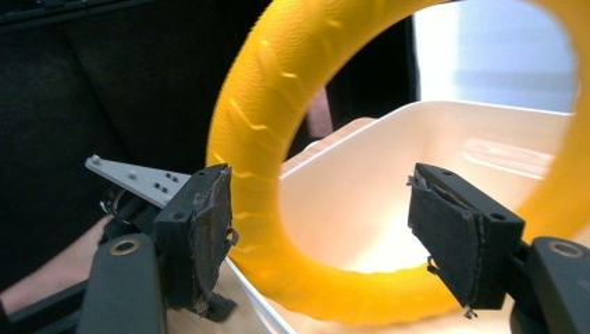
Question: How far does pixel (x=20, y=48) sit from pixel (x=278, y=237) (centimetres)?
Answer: roughly 109.0 cm

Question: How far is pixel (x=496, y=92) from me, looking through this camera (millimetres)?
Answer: roughly 1532 mm

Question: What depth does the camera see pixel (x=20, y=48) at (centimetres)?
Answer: roughly 85.4 cm

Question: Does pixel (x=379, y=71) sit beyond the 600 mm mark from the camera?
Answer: yes

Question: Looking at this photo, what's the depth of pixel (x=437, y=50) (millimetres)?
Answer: roughly 1632 mm

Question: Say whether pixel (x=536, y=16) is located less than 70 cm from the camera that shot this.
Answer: no

